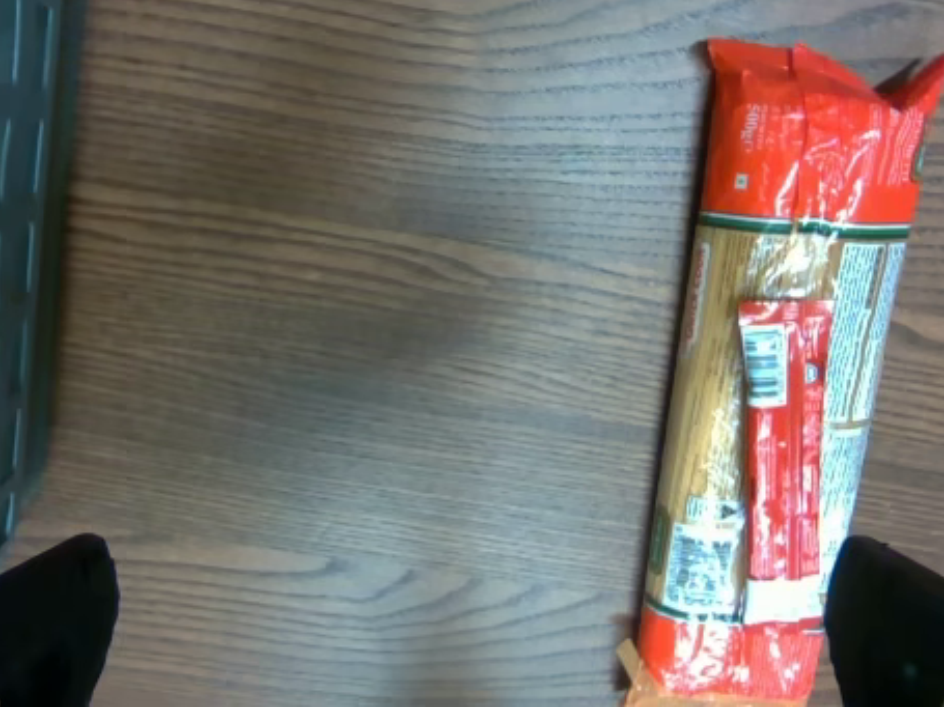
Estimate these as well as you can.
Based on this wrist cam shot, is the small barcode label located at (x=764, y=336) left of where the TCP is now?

No.

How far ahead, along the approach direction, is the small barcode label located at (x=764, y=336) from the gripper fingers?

Around 161 mm to go.

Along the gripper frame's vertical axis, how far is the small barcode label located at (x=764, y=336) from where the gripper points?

You'd move 41 mm down.

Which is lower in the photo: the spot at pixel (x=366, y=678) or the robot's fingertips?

In the photo, the spot at pixel (x=366, y=678) appears lower than the robot's fingertips.

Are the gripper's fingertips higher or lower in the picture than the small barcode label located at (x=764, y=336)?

In the picture, the gripper's fingertips appear lower than the small barcode label located at (x=764, y=336).

